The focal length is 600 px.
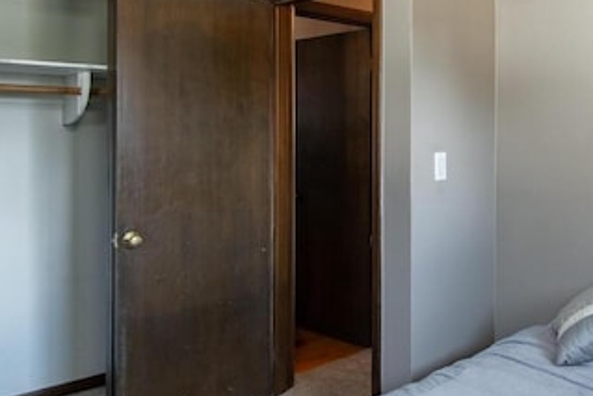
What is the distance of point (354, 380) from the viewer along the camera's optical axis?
11.4ft

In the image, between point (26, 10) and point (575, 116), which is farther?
point (26, 10)

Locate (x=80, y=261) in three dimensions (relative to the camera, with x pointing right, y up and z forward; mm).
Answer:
(-1176, -337, 3536)

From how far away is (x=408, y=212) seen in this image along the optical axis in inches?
96.3

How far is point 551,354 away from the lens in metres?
1.98

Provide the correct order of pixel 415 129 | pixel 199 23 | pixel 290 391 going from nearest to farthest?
pixel 415 129 → pixel 199 23 → pixel 290 391

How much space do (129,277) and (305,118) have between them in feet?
6.62

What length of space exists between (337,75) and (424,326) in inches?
82.8

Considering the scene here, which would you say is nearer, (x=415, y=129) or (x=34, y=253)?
(x=415, y=129)

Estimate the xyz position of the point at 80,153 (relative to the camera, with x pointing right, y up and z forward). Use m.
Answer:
(-1.18, 0.26, 3.47)

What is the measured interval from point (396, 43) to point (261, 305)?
1.53 meters

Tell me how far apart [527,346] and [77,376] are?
2.56 metres

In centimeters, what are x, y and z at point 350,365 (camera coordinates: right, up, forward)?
(35, -101, 373)

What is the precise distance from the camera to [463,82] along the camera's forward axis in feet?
8.46

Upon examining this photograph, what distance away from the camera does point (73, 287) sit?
3.53m

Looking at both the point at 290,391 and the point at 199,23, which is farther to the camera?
the point at 290,391

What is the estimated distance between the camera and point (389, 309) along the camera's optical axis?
257 cm

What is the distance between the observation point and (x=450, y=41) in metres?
2.50

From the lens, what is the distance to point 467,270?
105 inches

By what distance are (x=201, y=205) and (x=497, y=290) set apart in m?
1.47

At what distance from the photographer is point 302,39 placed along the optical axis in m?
4.32

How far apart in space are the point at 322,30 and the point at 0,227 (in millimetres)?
2346

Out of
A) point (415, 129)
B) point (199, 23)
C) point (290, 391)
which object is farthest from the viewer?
point (290, 391)
